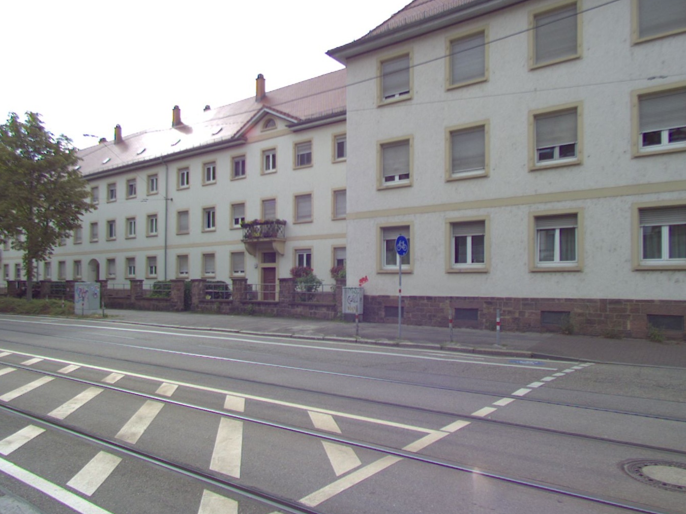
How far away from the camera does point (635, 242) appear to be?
14097 millimetres

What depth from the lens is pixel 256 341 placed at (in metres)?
14.2

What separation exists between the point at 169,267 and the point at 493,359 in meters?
28.0

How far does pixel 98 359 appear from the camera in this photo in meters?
10.3

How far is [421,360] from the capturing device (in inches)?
428

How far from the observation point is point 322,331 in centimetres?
1688

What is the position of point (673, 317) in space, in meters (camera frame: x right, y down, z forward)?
(8.51, 1.52, 13.48)

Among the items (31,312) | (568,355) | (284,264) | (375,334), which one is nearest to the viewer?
(568,355)

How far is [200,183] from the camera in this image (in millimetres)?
33734

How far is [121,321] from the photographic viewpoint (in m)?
21.6

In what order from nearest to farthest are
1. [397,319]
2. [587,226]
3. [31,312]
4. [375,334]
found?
[587,226], [375,334], [397,319], [31,312]

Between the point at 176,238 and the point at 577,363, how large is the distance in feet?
95.3

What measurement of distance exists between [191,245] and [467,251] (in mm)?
22105

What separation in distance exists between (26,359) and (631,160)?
15582 mm

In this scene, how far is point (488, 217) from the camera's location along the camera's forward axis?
1634 cm

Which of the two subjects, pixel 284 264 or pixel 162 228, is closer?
pixel 284 264

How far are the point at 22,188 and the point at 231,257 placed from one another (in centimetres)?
1188

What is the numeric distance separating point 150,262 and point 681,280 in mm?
32765

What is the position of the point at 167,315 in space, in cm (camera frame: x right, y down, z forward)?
(-897, 290, 2540)

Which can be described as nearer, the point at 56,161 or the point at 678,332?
the point at 678,332

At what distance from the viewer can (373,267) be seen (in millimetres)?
18734

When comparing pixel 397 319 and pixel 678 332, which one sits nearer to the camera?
pixel 678 332

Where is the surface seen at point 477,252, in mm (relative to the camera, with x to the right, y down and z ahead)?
(4449, -138, 17078)
